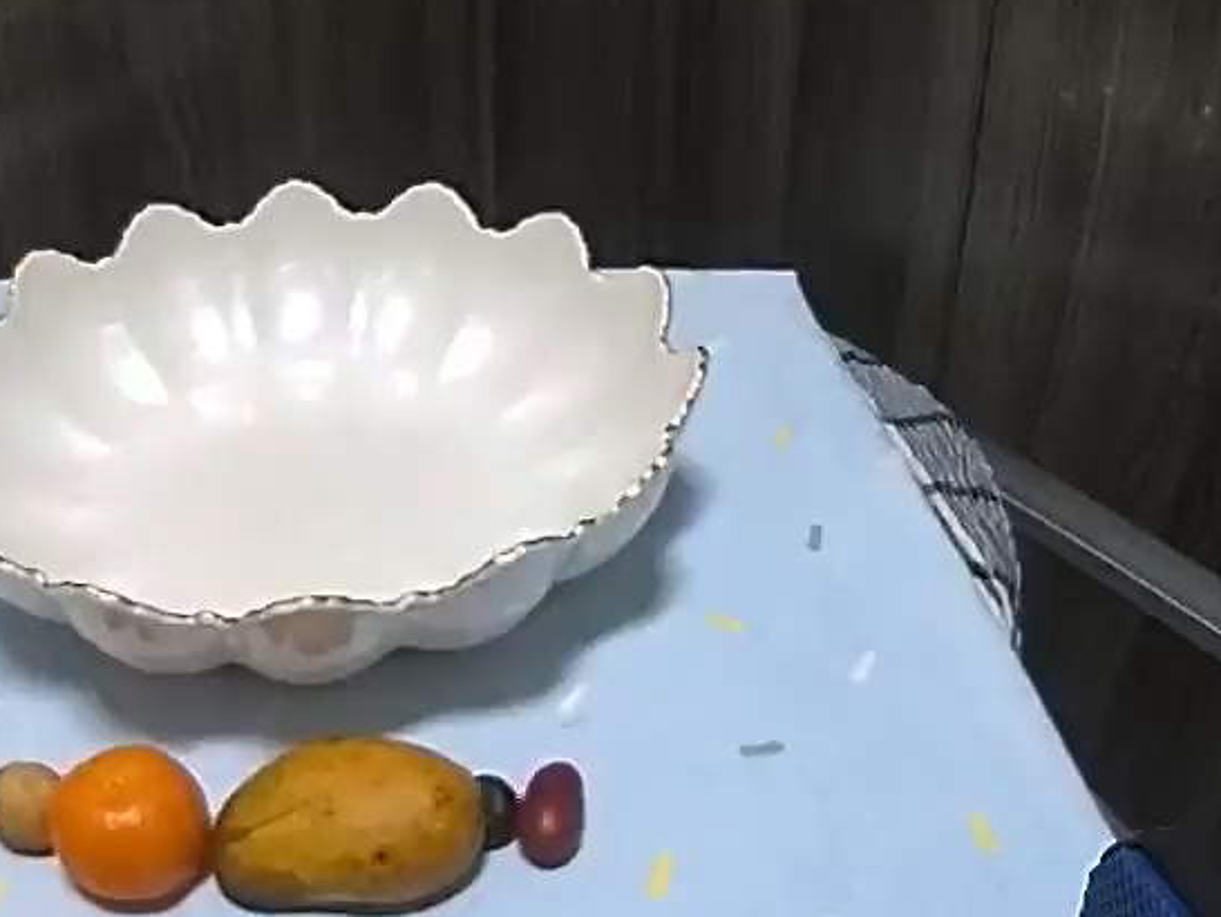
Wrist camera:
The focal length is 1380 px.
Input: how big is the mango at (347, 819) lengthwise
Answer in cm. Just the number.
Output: 7.5
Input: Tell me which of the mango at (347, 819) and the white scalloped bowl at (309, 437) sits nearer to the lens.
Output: mango
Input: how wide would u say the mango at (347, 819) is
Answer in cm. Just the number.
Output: 4.8
